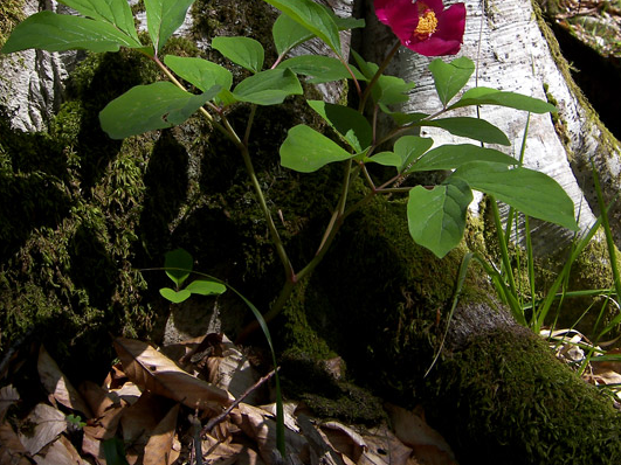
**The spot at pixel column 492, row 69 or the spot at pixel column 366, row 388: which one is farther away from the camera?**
The spot at pixel column 492, row 69.

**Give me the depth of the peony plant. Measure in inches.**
24.9 inches.

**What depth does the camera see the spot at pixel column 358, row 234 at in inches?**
29.4 inches.

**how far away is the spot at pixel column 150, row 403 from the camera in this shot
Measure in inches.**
25.7 inches.

